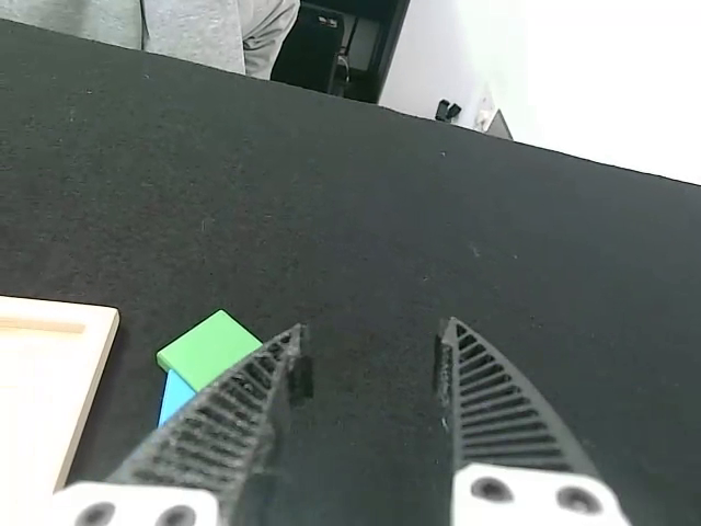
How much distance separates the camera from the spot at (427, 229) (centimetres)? It's 28.8 cm away.
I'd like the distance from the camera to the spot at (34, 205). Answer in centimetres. Its depth is about 24.1 cm.
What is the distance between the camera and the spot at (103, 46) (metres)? 0.352 m from the camera.
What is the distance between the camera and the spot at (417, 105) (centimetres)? Approximately 105.2 cm.
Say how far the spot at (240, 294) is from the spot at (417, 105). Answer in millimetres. About 912 mm.
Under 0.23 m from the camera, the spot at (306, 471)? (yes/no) yes
